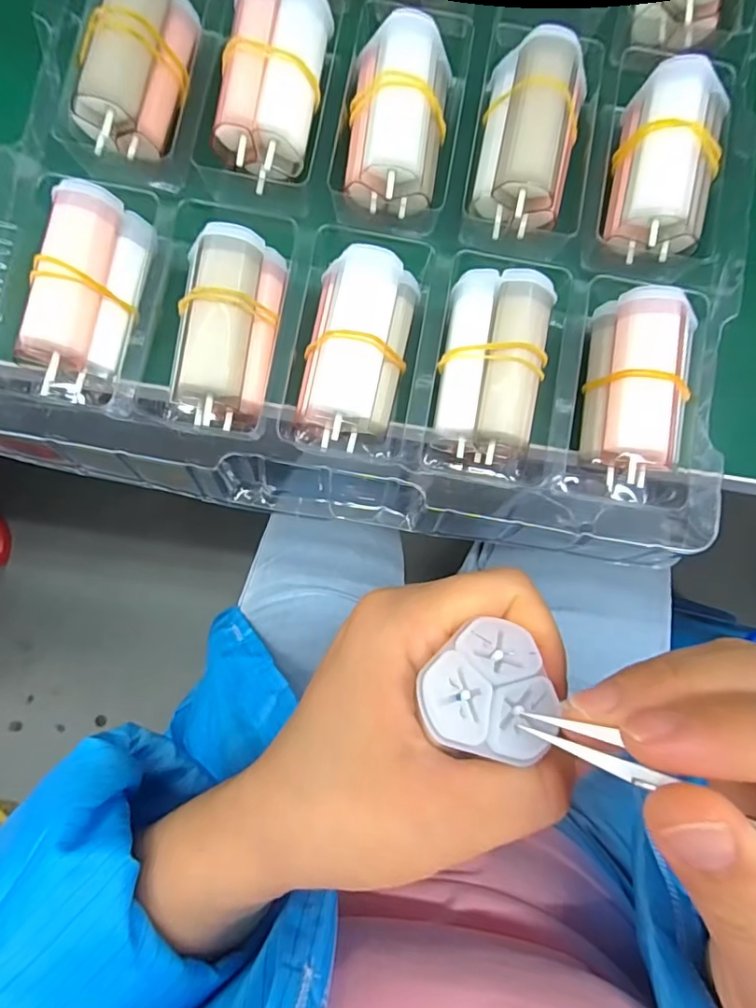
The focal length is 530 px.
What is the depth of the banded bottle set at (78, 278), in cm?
19.7
